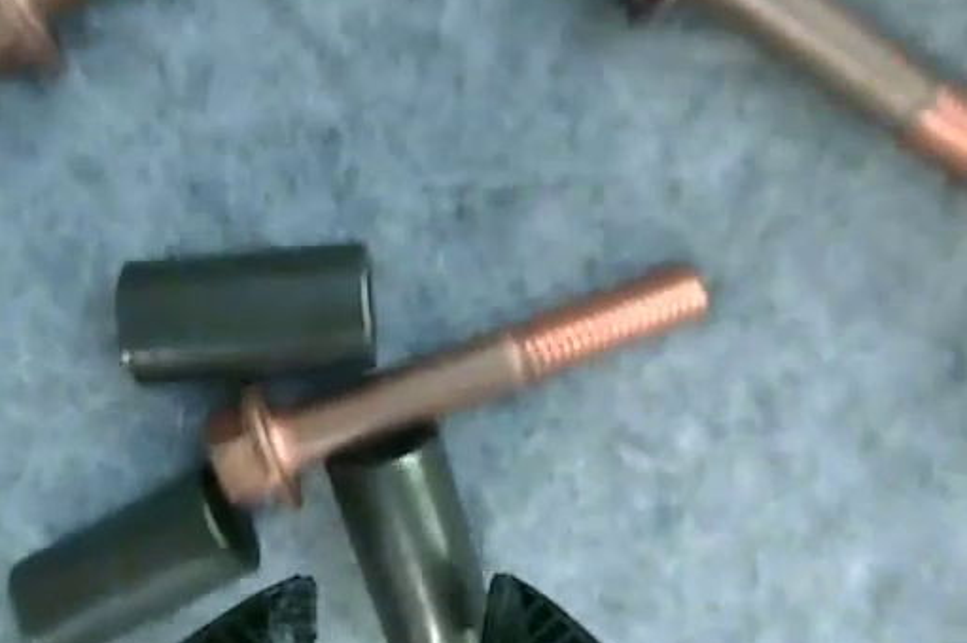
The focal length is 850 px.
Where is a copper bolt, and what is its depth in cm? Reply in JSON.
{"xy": [262, 447], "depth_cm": 12.0}
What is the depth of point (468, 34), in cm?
11.7
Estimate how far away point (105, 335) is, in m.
0.129
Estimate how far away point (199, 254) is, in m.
0.125
